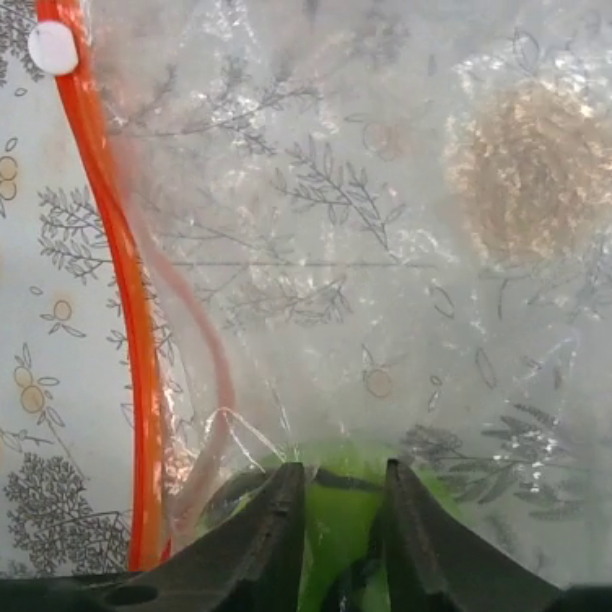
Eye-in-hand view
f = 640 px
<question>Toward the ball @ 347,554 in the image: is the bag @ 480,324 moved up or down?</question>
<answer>down</answer>
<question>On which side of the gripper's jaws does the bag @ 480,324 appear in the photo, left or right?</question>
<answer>right</answer>
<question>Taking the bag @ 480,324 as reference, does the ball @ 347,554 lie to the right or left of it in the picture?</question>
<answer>left</answer>
